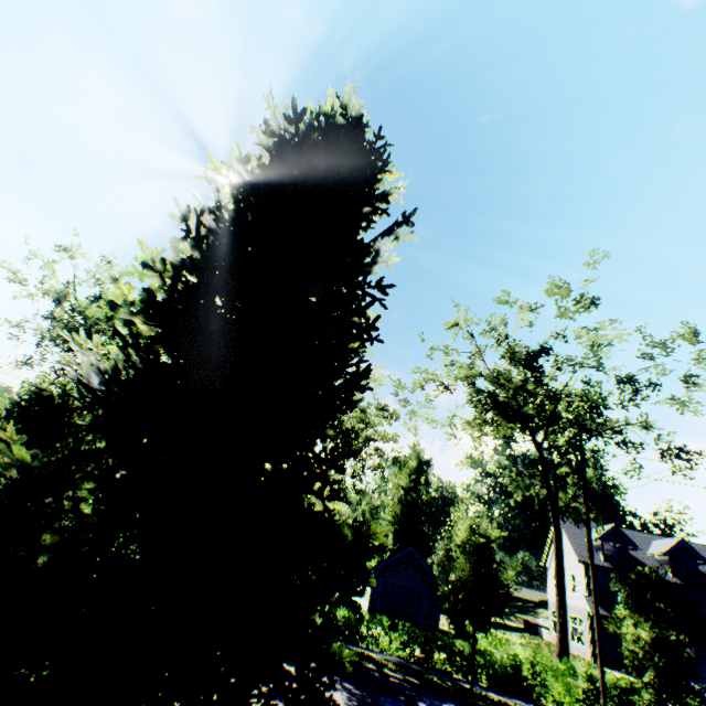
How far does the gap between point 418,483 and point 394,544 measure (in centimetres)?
1067

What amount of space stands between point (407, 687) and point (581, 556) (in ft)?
82.4

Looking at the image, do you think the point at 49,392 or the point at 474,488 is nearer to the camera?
the point at 49,392

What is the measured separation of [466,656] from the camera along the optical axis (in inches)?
681

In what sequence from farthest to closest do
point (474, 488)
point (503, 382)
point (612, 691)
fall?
point (474, 488), point (503, 382), point (612, 691)

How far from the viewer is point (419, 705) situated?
12.4 meters

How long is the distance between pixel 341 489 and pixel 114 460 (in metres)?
22.7

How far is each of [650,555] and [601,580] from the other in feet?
19.0

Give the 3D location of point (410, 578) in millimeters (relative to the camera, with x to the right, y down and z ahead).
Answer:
(4545, 17704, 27703)

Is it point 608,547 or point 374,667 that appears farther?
point 608,547

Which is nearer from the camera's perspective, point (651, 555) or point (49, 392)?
point (49, 392)

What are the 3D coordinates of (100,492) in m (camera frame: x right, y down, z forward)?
(-2.37, 1.31, 3.31)

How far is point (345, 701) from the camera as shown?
36.3 ft

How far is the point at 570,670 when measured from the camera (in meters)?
17.3

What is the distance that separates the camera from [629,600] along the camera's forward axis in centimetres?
1561

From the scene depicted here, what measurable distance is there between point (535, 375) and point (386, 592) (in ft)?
65.8

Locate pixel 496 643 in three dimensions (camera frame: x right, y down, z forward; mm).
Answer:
(7290, 14719, 17875)

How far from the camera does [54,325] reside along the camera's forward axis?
30.6m

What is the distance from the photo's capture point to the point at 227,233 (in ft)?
22.4

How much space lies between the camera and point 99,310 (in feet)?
18.6

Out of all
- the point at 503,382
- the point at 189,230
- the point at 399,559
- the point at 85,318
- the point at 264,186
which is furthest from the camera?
the point at 85,318

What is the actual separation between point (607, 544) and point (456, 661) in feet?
95.0

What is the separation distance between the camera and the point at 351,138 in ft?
29.9
